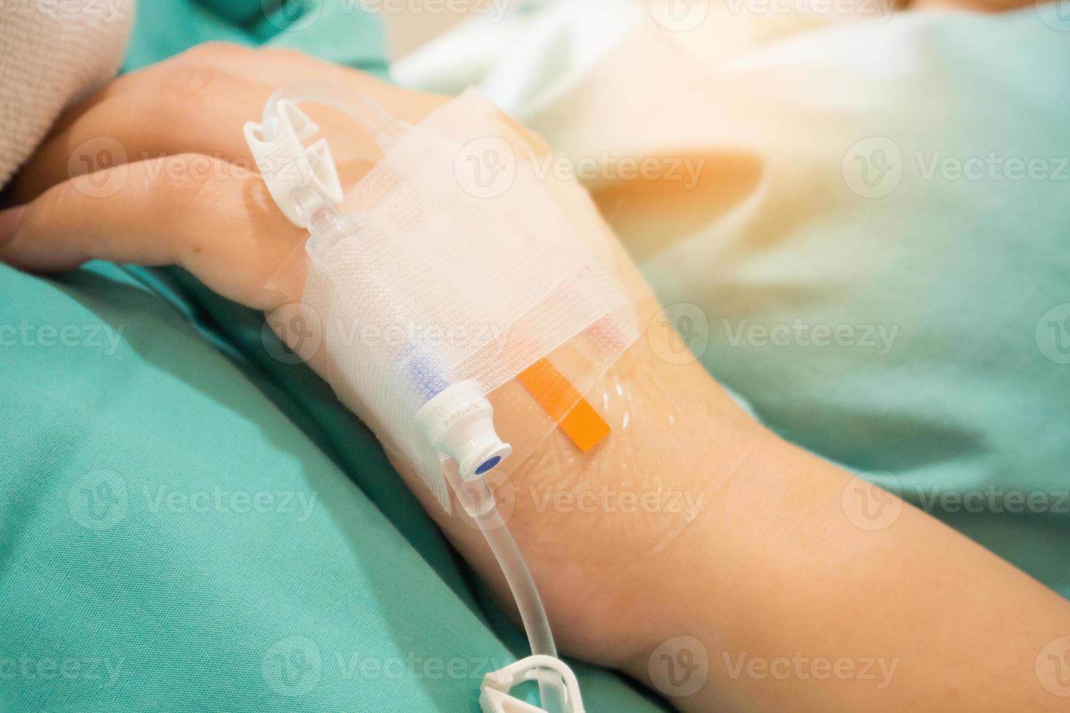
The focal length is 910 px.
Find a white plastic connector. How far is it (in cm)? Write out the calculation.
Pixel: (294, 163)
Endpoints: (276, 105), (316, 211)
Size in the image = sqrt((316 - 276)^2 + (211 - 105)^2) = 113 px
True size ≈ 2.6 cm
Distance = focal length * true size / size in the image = 910 * 2.6 / 113 = 20.9 cm
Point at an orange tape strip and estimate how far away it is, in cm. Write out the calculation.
Pixel: (564, 404)
Endpoints: (530, 366), (598, 443)
Size in the image = sqrt((598 - 530)^2 + (443 - 366)^2) = 103 px
True size ≈ 2.5 cm
Distance = focal length * true size / size in the image = 910 * 2.5 / 103 = 22.1 cm
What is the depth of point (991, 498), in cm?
25.0
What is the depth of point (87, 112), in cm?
25.4
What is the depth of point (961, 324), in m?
0.25
